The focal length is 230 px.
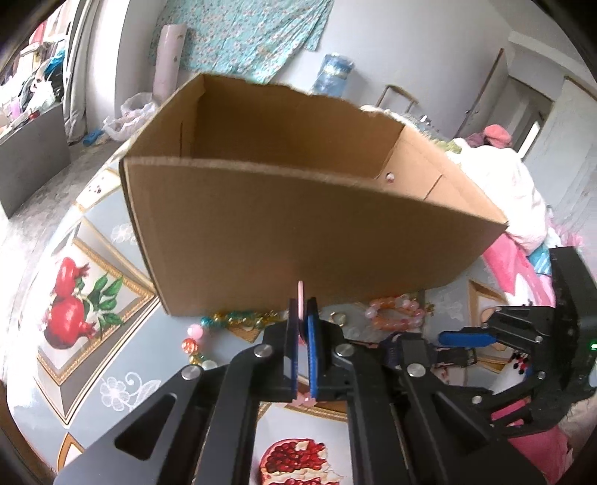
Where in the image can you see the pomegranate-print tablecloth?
(74, 299)

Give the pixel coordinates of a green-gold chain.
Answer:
(238,318)

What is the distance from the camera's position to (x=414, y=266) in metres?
0.151

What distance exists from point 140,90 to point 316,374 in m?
2.034

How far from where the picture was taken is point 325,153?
29.6cm

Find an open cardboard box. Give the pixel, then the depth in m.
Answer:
(298, 232), 0.091 m

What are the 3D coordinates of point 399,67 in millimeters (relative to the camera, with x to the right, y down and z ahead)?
(958, -1757, 1499)

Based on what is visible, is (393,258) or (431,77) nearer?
(393,258)

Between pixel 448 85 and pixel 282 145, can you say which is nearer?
pixel 282 145

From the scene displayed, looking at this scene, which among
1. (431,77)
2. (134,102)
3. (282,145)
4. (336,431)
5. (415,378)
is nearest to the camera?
(415,378)

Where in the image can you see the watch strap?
(300, 299)

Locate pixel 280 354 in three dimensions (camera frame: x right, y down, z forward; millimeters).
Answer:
(-7, 38, 80)

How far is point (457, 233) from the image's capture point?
0.126m

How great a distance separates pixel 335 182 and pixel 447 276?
0.199 m

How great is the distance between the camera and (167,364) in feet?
0.364

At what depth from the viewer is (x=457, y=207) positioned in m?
0.218

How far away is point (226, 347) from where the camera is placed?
13.1cm

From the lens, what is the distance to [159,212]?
0.067 m

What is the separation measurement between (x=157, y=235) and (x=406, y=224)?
109mm

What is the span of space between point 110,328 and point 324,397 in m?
0.140

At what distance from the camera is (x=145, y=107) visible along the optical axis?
1.048m
